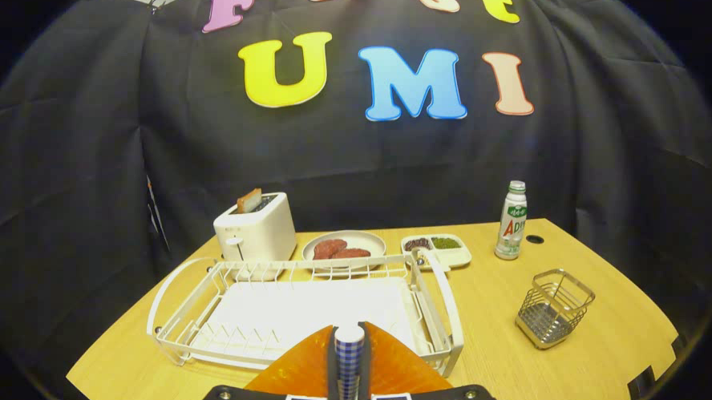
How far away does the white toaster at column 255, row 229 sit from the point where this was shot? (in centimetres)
48
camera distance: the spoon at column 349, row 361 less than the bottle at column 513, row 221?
Yes.
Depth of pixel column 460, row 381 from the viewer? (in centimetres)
23
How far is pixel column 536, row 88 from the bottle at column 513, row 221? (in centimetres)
76
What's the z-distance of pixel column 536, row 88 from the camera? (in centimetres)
78
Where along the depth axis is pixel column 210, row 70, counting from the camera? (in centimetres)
72
